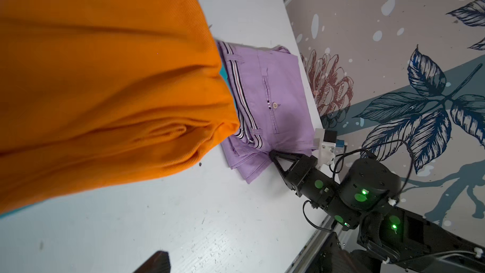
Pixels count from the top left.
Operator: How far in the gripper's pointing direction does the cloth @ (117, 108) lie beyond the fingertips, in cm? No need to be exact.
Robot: 10 centimetres
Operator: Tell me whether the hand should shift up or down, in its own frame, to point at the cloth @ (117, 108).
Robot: up
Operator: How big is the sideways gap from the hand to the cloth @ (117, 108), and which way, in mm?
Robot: left: 118 millimetres
